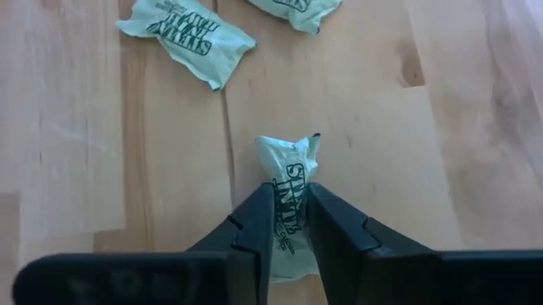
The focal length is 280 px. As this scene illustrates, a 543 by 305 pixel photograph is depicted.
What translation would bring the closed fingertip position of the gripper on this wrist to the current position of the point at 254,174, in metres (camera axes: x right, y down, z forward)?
(-0.017, -0.009, 0.003)

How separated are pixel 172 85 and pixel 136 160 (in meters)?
0.035

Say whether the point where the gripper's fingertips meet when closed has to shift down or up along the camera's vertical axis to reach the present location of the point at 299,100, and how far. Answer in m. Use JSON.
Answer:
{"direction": "up", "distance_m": 0.040}

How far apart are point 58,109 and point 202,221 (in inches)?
3.14

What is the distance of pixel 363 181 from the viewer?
11.0 cm

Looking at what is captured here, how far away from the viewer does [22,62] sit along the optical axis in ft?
0.403

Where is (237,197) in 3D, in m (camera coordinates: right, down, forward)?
(-0.013, 0.018, 0.110)

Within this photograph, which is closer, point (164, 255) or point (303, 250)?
point (164, 255)

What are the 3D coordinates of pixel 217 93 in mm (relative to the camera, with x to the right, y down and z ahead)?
(-22, -25, 118)

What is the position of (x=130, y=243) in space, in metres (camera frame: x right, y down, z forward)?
(-0.055, 0.036, 0.109)

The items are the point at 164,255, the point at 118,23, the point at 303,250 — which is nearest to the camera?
the point at 164,255

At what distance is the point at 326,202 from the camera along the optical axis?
0.089 meters

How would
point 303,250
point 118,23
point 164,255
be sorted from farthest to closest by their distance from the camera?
point 118,23, point 303,250, point 164,255

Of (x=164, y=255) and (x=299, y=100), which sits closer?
(x=164, y=255)

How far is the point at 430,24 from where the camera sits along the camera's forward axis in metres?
0.121

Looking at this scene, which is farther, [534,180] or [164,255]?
[534,180]

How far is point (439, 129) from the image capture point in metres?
0.113

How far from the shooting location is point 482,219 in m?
0.106

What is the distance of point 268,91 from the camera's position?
11.7 centimetres

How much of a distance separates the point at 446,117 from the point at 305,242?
0.078m

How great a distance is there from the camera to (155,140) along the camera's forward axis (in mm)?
115

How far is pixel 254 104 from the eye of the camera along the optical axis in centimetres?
11.7

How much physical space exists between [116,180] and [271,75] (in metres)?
0.078

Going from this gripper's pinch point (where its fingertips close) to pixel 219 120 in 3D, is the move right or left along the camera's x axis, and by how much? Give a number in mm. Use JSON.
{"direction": "left", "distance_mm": 31}

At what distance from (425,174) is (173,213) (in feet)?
0.334

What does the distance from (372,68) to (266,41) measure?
0.047 m

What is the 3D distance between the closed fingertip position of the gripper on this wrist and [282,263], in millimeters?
25
